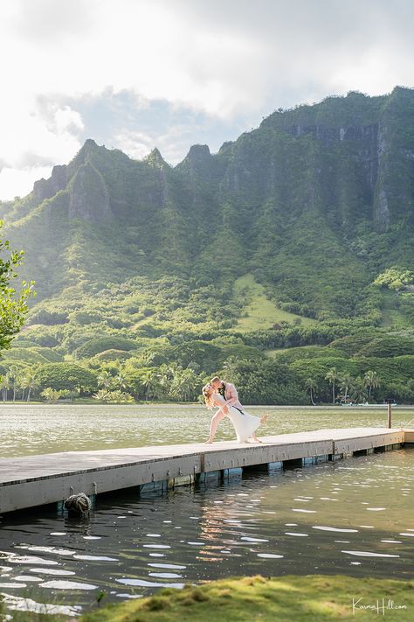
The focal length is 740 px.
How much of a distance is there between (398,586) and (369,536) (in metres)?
4.33

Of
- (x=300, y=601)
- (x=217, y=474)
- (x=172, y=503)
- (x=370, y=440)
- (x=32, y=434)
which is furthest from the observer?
(x=32, y=434)

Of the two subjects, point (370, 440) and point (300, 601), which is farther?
point (370, 440)

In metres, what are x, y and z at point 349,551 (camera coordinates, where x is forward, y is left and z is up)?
(10.26, -1.97, -3.31)

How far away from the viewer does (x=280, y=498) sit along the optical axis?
54.0 feet

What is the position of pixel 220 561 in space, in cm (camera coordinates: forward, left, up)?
(962, -17, -323)

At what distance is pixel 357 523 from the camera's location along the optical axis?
42.1ft

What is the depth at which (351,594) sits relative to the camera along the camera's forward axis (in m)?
6.88

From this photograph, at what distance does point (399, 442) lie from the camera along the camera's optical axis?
3266 centimetres

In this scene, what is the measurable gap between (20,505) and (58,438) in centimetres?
2780

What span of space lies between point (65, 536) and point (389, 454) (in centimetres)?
2012

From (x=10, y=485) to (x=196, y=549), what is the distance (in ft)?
13.4

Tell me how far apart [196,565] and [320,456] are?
1675 centimetres

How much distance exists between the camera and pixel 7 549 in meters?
10.4

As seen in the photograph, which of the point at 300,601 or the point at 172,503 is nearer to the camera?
the point at 300,601

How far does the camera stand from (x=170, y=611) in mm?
6246

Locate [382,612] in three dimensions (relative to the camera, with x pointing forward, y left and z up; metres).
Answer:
(6.35, -1.49, -2.57)

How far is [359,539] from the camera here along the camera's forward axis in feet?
37.0

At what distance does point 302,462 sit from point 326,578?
55.4ft

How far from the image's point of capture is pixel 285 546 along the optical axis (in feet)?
34.8

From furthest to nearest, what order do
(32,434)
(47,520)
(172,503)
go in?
(32,434) → (172,503) → (47,520)

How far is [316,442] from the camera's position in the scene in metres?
25.0

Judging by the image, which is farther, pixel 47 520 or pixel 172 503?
pixel 172 503
